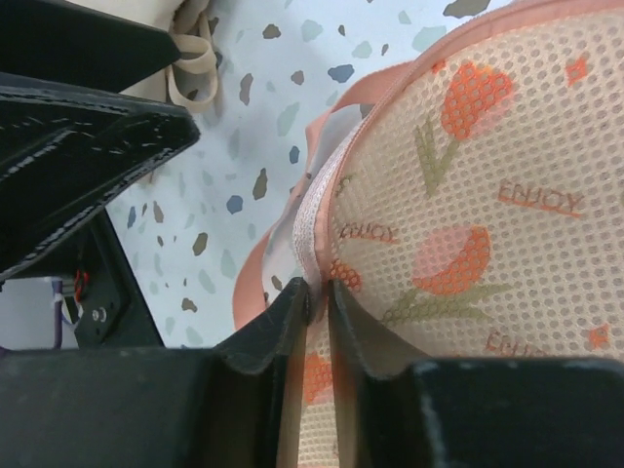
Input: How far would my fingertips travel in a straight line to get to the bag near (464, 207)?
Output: Roughly 2.4 in.
